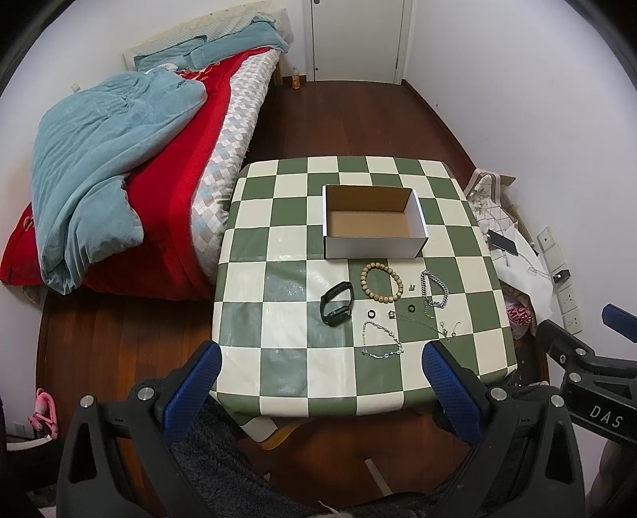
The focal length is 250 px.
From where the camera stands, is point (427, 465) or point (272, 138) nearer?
point (427, 465)

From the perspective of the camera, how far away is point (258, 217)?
0.485 m

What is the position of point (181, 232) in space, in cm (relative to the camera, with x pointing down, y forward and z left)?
(-8.3, 46.7, 30.2)

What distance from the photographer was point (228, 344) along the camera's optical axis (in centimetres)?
37.0

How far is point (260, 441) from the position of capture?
1.240 feet

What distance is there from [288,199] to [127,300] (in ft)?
3.023

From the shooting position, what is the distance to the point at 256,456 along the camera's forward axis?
1.985 ft

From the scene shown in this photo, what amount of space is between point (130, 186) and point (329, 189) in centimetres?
52.6

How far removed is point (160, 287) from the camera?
1.946 ft

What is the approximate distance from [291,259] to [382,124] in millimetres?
1434

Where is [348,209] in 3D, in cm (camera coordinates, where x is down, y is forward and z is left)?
(-12.3, 48.2, -5.8)

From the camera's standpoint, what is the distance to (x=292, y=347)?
0.369 m

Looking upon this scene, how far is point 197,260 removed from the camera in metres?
0.518

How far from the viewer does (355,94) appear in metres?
1.624

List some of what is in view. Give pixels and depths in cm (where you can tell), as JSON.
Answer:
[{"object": "bed", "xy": [120, 167]}, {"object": "black wristband", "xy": [337, 304], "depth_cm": 40.1}, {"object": "open cardboard box", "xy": [374, 223], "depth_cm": 47.2}, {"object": "thin silver chain", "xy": [380, 341]}, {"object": "green-and-cream checked counter", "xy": [279, 279], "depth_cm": 42.2}, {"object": "bead bracelet", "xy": [381, 282]}]

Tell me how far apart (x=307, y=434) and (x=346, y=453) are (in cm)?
14.1

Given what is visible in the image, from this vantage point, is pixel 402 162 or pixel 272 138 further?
pixel 272 138

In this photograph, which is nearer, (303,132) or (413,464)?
(413,464)
